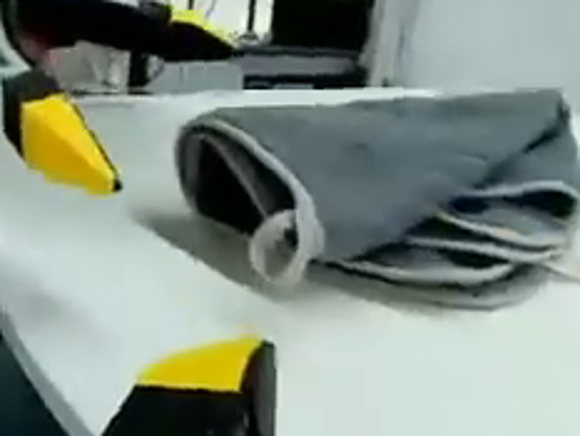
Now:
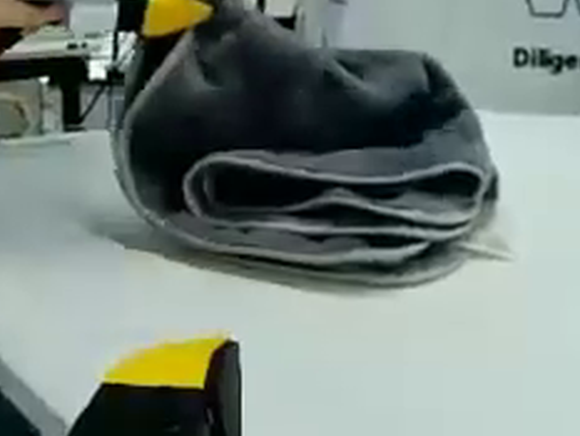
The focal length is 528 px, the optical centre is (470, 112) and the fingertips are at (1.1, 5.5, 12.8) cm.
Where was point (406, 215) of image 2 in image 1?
[495, 233]
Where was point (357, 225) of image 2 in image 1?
[439, 238]
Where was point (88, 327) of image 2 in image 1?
[124, 320]
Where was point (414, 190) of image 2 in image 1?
[505, 206]
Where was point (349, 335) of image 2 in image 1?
[413, 352]
